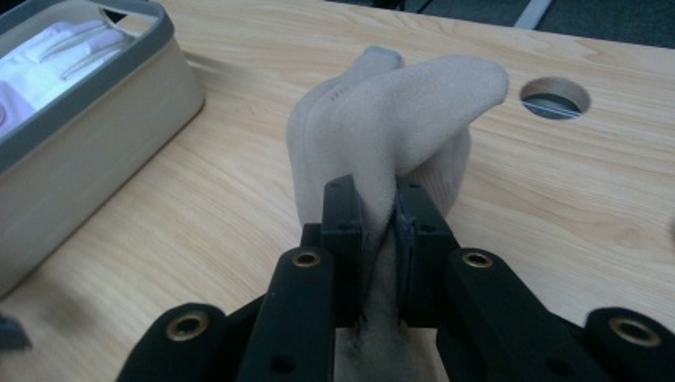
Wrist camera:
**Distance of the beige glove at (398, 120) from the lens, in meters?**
0.121 meters

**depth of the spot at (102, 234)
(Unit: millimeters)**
270 millimeters

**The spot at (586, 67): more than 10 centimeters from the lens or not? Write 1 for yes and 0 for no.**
1

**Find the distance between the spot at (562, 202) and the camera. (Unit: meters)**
0.221 meters

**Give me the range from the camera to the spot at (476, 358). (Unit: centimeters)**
5.8 centimeters

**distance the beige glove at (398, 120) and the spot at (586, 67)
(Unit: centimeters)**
26.2 centimeters

